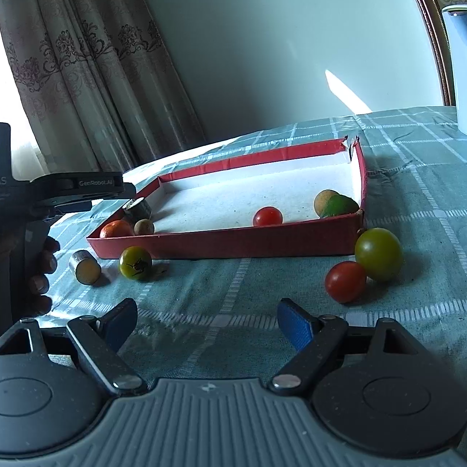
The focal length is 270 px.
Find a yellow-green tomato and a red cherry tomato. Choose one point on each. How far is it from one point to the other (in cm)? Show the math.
Yellow-green tomato: at (135, 263), depth ≈ 25.2 cm
Red cherry tomato: at (267, 216), depth ≈ 23.9 cm
Difference across the image ≈ 13.0 cm
Depth difference = 25.2 − 23.9 = 1.3 cm
Distance = √(difference across the image² + depth difference²) = √(13.0² + 1.3²) = 13.1 cm
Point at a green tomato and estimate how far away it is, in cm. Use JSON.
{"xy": [378, 254], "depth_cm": 14.1}
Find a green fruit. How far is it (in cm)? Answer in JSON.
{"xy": [340, 206], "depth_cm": 18.8}
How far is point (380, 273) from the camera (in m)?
0.143
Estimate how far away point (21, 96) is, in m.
0.731
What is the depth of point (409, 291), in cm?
13.3
